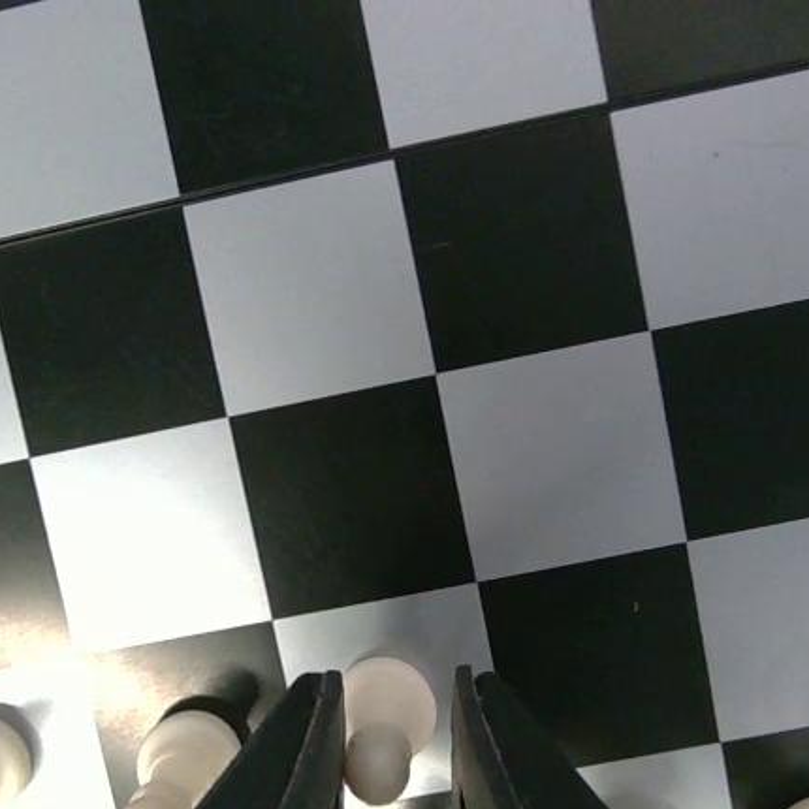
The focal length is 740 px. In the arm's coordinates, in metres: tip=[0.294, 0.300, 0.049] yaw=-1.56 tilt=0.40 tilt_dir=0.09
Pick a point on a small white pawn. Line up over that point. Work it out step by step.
Small white pawn: pixel (390, 697)
Going straight down, the gripper lands at: (396, 716)
Error right in the picture ≈ -0.001 m
Error up in the picture ≈ 0.000 m
Picture right, in the arm's axes = (cos(yaw), sin(yaw)) = (cos(-1.56), sin(-1.56)) = (0.011, -1.000)
Picture up, in the arm's axes = (-sin(yaw), cos(yaw)) = (1.000, 0.011)
Move = error right · picture right + error up · picture up = -0.001 · (0.011, -1.000) + 0.000 · (1.000, 0.011) = (0.000, 0.001) m
Target = tip + move = (0.294, 0.300) + (0.000, 0.001) = (0.294, 0.301) m
Length of the move = √(0.000² + 0.001²) = 0.001 m
Lined up before moving (within 0.02 m)? 0.001 < 0.02, so yes
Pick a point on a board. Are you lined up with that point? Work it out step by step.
Board: pixel (247, 347)
Going straight down, the gripper lands at: (396, 716)
Error right in the picture ≈ -0.022 m
Error up in the picture ≈ 0.049 m
Picture right, in the arm's axes = (cos(yaw), sin(yaw)) = (cos(-1.56), sin(-1.56)) = (0.011, -1.000)
Picture up, in the arm's axes = (-sin(yaw), cos(yaw)) = (1.000, 0.011)
Move = error right · picture right + error up · picture up = -0.022 · (0.011, -1.000) + 0.049 · (1.000, 0.011) = (0.049, 0.023) m
Target = tip + move = (0.294, 0.300) + (0.049, 0.023) = (0.343, 0.323) m
Length of the move = √(0.049² + 0.023²) = 0.054 m
Lined up (within 0.02 m)? 0.054 ≥ 0.02, so no
